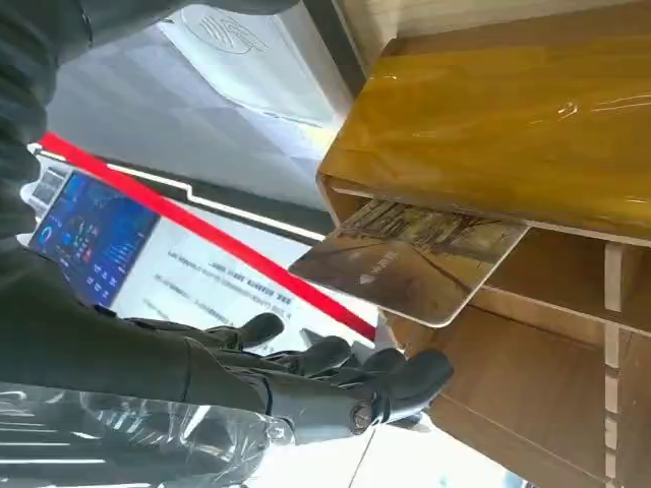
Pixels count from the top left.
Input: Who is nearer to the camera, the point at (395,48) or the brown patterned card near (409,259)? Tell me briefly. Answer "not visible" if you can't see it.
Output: The closer one is the brown patterned card near (409,259).
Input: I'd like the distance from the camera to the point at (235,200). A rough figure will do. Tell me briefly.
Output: That's 4.30 m.
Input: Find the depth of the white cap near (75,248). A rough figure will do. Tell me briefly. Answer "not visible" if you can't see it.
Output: not visible
